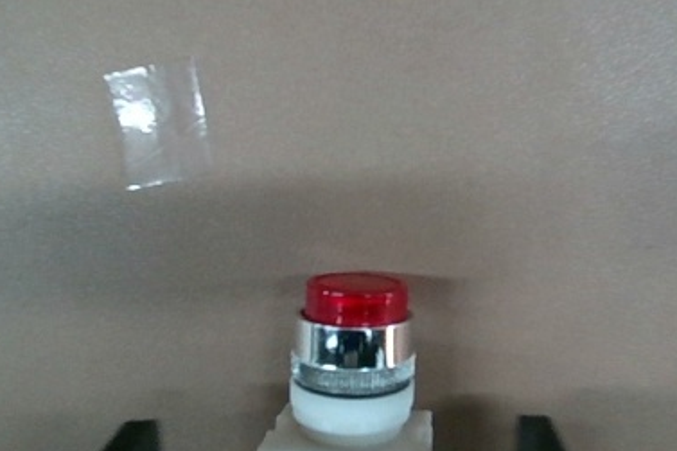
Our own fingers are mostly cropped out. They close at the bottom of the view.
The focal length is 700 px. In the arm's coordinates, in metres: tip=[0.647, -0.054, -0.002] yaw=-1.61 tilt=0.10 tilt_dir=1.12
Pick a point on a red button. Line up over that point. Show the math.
Red button: pixel (345, 450)
Where the gripper would land: (340, 441)
Gap right in the picture ≈ 0.004 m
Gap up in the picture ≈ 0.005 m
Picture right, in the arm's axes = (cos(yaw), sin(yaw)) = (cos(-1.61), sin(-1.61)) = (-0.039, -0.999)
Picture up, in the arm's axes = (-sin(yaw), cos(yaw)) = (0.999, -0.039)
Move = gap right · picture right + gap up · picture up = 0.004 · (-0.039, -0.999) + 0.005 · (0.999, -0.039) = (0.005, -0.004) m
Goal = tip + move = (0.647, -0.054) + (0.005, -0.004) = (0.652, -0.058) m
Length of the move = √(0.005² + (-0.004)²) = 0.006 m
Lined up before moving (within 0.02 m)? 0.006 < 0.02, so yes
